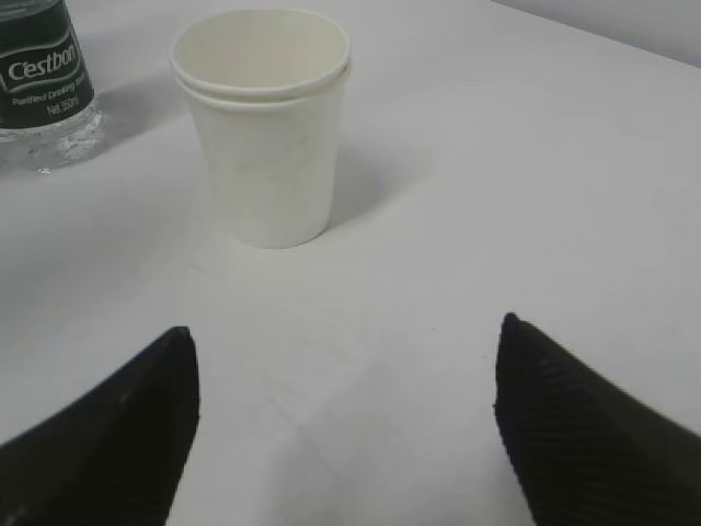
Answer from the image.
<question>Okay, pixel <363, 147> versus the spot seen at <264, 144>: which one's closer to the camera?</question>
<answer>The nearer one is the spot seen at <264, 144>.</answer>
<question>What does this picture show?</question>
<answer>A white surface with white paper cupware and part of a Cestbon drinking water bottle on it, seen between two dark gripper fingers.</answer>
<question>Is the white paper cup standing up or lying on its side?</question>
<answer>It is standing upright.</answer>
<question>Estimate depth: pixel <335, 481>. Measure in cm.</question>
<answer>17.6cm or so.</answer>
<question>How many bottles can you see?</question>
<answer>Just one.</answer>
